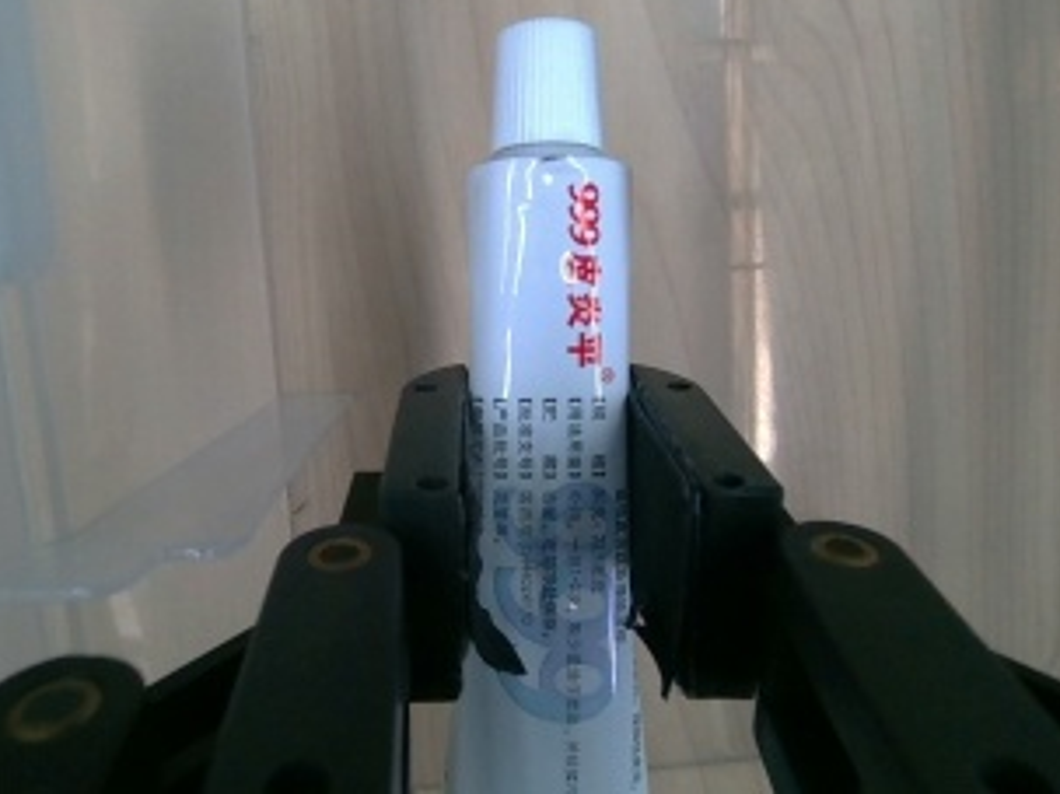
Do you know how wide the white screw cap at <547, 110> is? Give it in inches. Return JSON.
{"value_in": 0.5}

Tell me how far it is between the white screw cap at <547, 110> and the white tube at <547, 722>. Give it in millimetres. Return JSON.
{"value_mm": 78}

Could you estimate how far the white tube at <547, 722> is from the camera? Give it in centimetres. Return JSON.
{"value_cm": 9.3}

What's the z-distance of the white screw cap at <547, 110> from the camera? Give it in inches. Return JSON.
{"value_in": 4.0}

